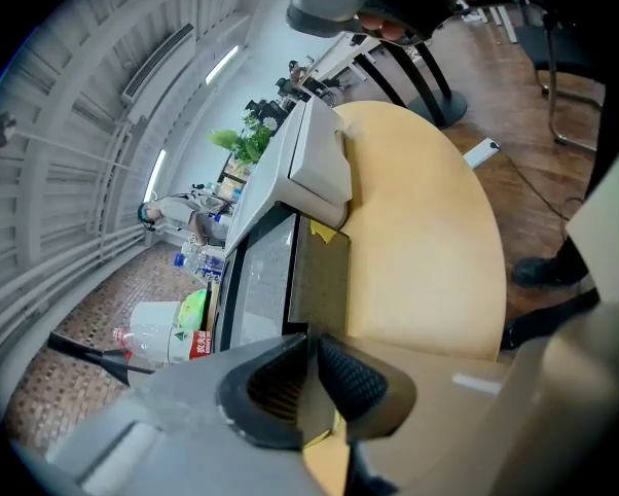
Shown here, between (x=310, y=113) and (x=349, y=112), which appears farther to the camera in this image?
(x=349, y=112)

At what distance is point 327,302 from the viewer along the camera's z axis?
0.12m

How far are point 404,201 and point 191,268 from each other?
473 mm

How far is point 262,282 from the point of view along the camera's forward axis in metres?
0.14

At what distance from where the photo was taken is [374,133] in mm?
175

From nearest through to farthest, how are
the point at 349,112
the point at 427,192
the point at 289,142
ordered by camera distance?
the point at 427,192, the point at 289,142, the point at 349,112

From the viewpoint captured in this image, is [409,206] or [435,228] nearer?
[435,228]

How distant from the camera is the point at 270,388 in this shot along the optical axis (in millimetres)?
59

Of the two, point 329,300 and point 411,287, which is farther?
point 329,300

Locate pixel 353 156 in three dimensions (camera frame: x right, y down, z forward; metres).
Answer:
(0.060, -0.126, 0.194)

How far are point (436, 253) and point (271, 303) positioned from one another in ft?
0.42

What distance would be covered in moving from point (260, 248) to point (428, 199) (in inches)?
6.26

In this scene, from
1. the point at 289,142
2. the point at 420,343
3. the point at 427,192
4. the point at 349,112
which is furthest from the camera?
the point at 349,112

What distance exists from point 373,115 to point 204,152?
362.4 cm

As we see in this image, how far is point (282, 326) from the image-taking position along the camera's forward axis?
0.10m

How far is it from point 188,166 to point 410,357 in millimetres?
3857

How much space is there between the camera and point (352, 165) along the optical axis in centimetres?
19.0

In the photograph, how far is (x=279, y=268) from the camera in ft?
0.41

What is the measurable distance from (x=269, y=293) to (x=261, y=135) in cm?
38.5

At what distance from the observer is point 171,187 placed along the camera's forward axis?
2449mm

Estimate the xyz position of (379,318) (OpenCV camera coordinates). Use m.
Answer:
(0.053, 0.053, 0.105)

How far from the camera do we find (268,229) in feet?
0.50

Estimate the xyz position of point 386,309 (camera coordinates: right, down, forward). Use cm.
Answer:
(5.7, 4.5, 10.4)
